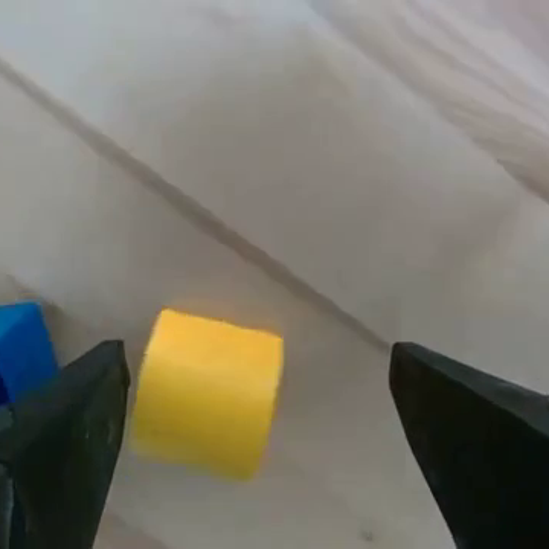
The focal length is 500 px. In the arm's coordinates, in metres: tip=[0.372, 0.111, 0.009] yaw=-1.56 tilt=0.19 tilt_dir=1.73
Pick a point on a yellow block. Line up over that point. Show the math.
Yellow block: pixel (212, 363)
Spot straight below the gripper: (263, 361)
Error right in the picture ≈ -0.010 m
Error up in the picture ≈ 0.000 m
Picture right, in the arm's axes = (cos(yaw), sin(yaw)) = (cos(-1.56), sin(-1.56)) = (0.011, -1.000)
Picture up, in the arm's axes = (-sin(yaw), cos(yaw)) = (1.000, 0.011)
Move = error right · picture right + error up · picture up = -0.010 · (0.011, -1.000) + 0.000 · (1.000, 0.011) = (0.000, 0.010) m
Target = tip + move = (0.372, 0.111) + (0.000, 0.010) = (0.372, 0.121) m
Length of the move = √(0.000² + 0.010²) = 0.010 m
Lined up to begin with (within 0.02 m)? 0.010 < 0.02, so yes
